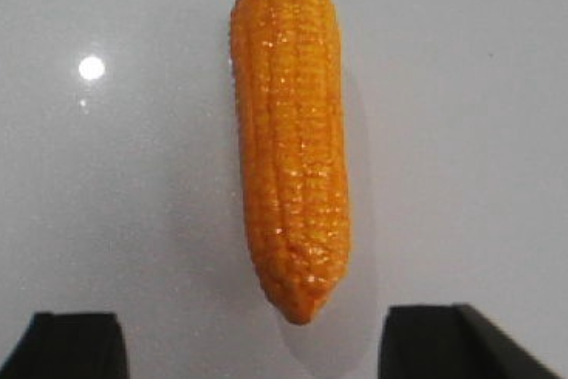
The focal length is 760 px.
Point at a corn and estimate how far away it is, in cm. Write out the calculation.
Location: (282, 22)
Endpoints: (241, 152), (343, 146)
Apparent size = √((343 − 241)² + (152 − 146)²) = 102 px
Actual size ≈ 3.7 cm
Distance from the camera = focal length × actual size / apparent size = 760 × 3.7 / 102 = 27.6 cm
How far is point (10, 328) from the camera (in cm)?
29.2
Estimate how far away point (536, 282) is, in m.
0.288
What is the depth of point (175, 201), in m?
0.309
